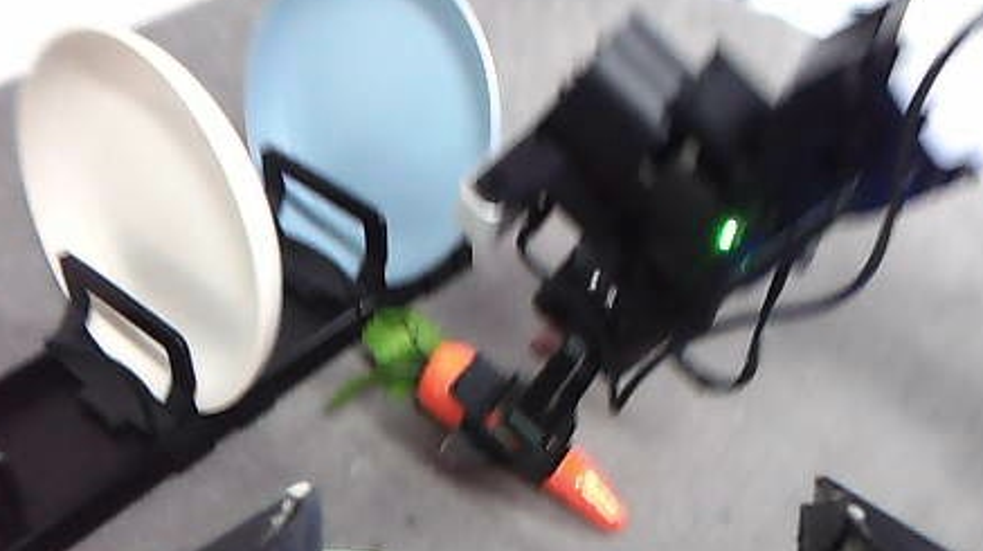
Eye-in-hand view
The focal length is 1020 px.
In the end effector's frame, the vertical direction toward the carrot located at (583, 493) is down.
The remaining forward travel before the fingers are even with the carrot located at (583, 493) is 0.36m.
